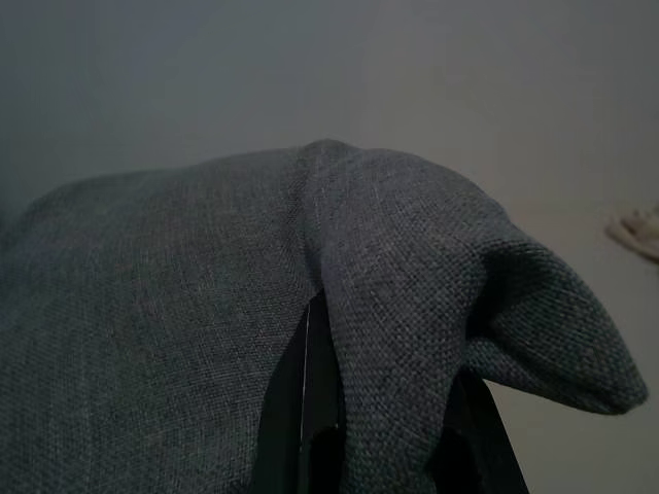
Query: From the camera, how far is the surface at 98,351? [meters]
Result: 0.102 m
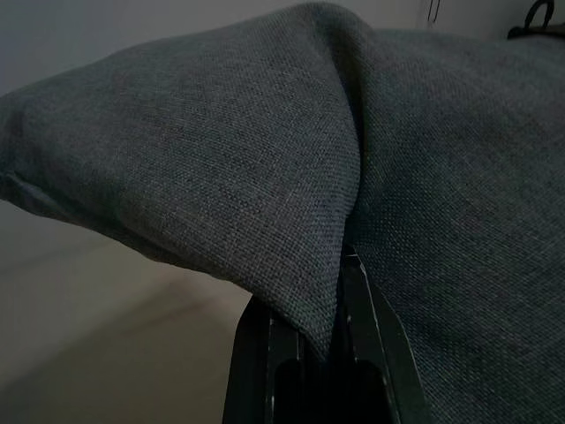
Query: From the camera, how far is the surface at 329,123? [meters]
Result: 0.092 m
